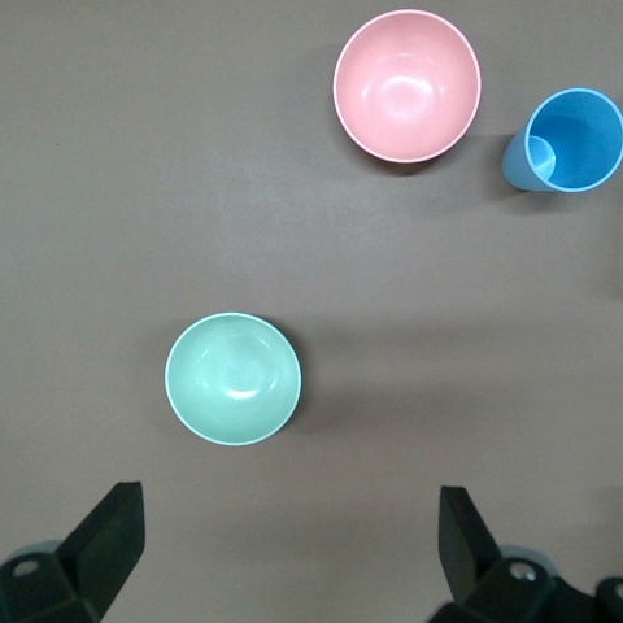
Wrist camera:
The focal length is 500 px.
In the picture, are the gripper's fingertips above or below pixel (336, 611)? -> In the picture, the gripper's fingertips are above pixel (336, 611).
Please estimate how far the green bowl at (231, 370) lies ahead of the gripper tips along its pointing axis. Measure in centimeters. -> 38.6 centimeters.
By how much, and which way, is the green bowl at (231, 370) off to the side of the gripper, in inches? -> 3.6 inches to the left to line up with the green bowl at (231, 370).
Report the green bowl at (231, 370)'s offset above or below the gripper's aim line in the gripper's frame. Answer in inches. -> For the arm to point straight at the green bowl at (231, 370), its up/down shift in the gripper's frame is 1.9 inches down.
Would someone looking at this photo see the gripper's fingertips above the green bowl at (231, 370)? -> No.
